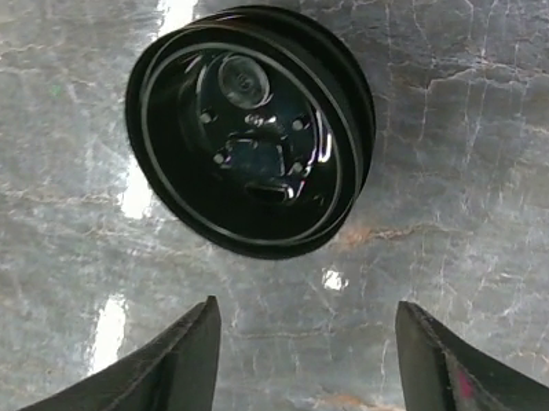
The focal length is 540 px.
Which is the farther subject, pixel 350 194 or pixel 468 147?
pixel 468 147

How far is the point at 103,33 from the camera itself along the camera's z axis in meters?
0.241

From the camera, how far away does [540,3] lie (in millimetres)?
194

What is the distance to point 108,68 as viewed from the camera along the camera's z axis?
247mm

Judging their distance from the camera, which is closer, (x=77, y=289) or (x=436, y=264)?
(x=436, y=264)

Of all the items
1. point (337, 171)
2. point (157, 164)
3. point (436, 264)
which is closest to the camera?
point (337, 171)

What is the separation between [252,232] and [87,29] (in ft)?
0.380

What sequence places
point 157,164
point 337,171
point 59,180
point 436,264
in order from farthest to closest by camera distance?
point 59,180 → point 436,264 → point 157,164 → point 337,171

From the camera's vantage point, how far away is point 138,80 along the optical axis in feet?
0.635

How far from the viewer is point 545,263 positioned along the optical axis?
0.750 feet

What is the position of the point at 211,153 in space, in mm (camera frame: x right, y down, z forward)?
(-25, -21, 219)

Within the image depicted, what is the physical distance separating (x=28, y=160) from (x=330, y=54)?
0.564 feet

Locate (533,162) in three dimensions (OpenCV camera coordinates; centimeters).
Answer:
(10.6, -1.8, 21.5)

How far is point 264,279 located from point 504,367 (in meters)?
0.183

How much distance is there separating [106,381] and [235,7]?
16.2cm

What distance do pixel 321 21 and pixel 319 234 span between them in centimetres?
8.5

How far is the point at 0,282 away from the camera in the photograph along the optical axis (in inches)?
12.30

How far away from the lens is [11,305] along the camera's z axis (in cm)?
31.8

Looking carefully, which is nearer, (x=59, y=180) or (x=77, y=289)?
(x=59, y=180)

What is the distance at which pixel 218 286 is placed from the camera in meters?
0.276

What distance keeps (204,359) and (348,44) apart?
0.143 meters

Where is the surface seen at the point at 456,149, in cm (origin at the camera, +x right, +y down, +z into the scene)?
(7.6, -2.3, 22.1)

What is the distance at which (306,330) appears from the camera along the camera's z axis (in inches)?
10.77
